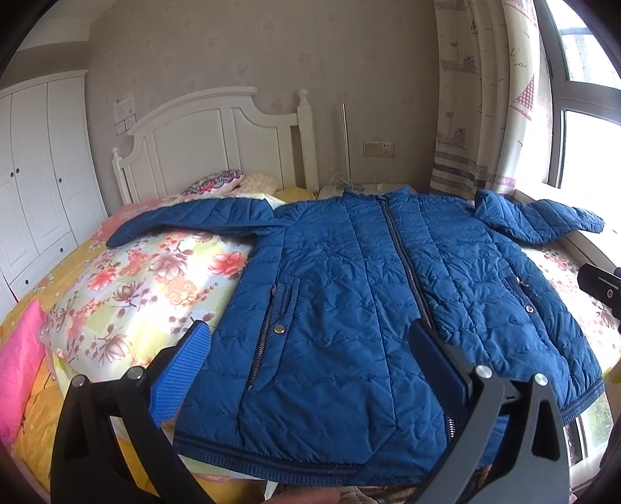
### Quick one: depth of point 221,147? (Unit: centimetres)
122.1cm.

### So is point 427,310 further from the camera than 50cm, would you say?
No.

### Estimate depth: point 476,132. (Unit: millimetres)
715mm.

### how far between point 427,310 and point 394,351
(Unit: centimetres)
7.7cm.

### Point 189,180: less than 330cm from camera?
Yes.

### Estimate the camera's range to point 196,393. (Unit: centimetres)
19.1cm.

